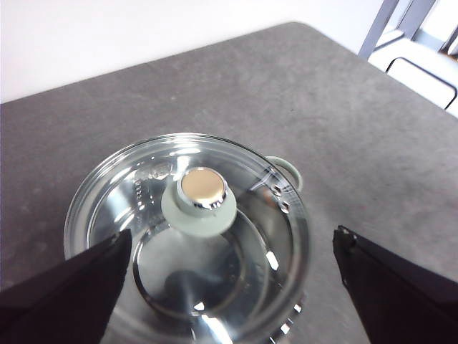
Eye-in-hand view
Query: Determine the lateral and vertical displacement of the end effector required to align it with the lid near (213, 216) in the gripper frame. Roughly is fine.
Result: 19 millimetres to the left / 72 millimetres down.
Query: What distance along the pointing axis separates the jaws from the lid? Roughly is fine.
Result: 152 millimetres.
